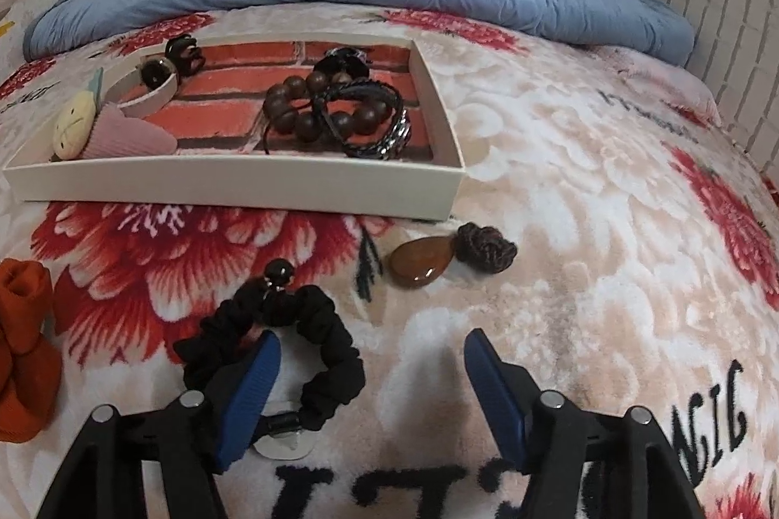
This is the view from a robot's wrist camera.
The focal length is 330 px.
1. If the arm must grab whichever item is horizontally nearer the left edge of the image, which does it take, the amber teardrop stone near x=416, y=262 or the black bead near x=278, y=272?
The black bead
2. Which arrow key, right or left, moves a cursor on this image from the black bead near x=278, y=272 toward the amber teardrop stone?
Right
